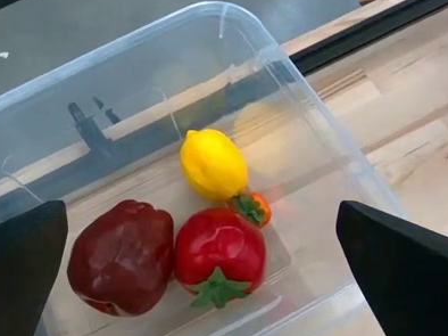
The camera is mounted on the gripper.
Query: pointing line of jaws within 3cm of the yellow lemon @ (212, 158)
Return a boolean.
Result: false
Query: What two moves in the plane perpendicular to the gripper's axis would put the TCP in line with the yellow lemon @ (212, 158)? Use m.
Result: 0.021m right, 0.049m down
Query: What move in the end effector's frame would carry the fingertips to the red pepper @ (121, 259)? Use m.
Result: 0.047m left, 0.101m down, 0.121m forward
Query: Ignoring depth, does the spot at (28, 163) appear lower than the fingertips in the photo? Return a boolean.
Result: false
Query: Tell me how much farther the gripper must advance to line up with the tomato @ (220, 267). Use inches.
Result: 4.6in
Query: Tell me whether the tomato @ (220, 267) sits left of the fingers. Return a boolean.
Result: false
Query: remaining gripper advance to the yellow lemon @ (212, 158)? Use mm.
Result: 184mm
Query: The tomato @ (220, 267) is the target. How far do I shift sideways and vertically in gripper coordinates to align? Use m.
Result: 0.022m right, 0.104m down
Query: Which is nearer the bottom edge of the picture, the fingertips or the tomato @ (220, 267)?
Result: the tomato @ (220, 267)
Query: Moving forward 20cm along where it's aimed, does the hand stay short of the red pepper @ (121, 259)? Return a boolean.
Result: false
